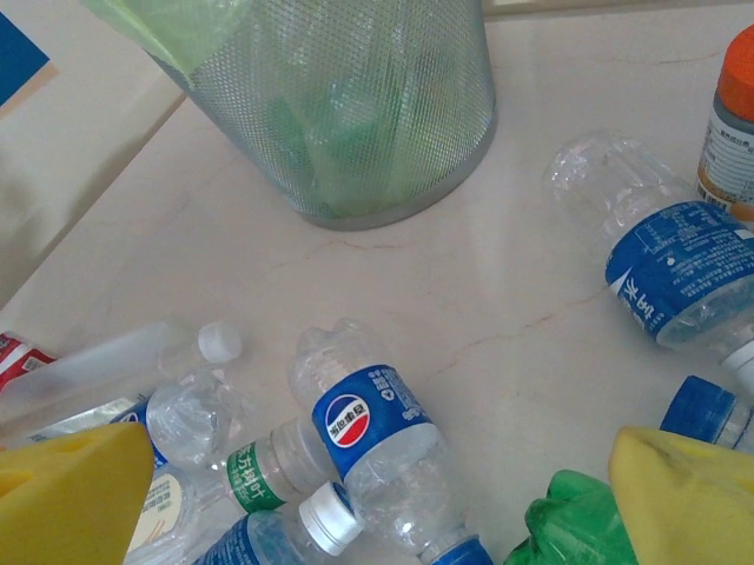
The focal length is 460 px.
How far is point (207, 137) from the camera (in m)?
0.58
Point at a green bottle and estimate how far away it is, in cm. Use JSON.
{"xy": [574, 524], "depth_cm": 18.0}
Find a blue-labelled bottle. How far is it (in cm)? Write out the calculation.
Position in the image: (679, 256)
Edges: (627, 307), (712, 204)
Size in pixels = √((712 - 627)² + (307 - 204)²) = 134 px
Real size ≈ 6.3 cm
Depth = focal length · real size / size in pixels = 460 · 6.3 / 134 = 21.6 cm
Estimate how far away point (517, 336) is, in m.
0.29
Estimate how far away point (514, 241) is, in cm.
32.3
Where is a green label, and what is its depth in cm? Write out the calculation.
Position in the image: (252, 491)
Edges: (236, 451), (264, 509)
Size in pixels = √((264 - 236)² + (509 - 451)²) = 64 px
Real size ≈ 3.6 cm
Depth = focal length · real size / size in pixels = 460 · 3.6 / 64 = 25.9 cm
